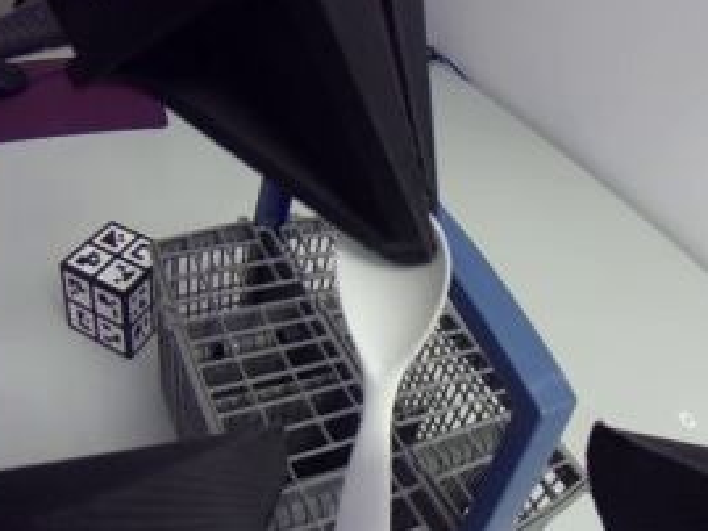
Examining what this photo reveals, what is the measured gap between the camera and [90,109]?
67.3 cm

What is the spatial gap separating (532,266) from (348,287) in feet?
1.622

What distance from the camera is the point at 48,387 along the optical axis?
1.202 feet

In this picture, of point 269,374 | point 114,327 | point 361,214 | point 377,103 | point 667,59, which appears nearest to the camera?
point 377,103

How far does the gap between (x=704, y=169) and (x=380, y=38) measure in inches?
28.82

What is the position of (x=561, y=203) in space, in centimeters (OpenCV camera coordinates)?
(26.2, -8.0, 72.6)

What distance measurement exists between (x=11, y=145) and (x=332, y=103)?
0.620m

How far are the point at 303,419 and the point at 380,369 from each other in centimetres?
13.5

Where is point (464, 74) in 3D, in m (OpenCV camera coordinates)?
(0.194, -0.350, 1.042)

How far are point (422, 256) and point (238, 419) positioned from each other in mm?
146

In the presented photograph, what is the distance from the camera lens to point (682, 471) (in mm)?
67

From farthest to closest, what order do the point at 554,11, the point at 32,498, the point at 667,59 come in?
the point at 554,11, the point at 667,59, the point at 32,498

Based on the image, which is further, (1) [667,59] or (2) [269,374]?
(1) [667,59]

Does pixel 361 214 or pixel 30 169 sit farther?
pixel 30 169

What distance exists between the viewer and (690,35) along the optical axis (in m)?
0.649

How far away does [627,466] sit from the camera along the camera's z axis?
84 mm

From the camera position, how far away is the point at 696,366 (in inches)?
20.51

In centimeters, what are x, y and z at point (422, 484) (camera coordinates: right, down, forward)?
(2.7, 9.1, 23.5)

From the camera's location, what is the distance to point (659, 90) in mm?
712

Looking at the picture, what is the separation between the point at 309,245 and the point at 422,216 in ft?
0.806

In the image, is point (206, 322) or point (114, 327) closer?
point (206, 322)

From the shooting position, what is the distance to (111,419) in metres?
0.360

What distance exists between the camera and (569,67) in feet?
2.744
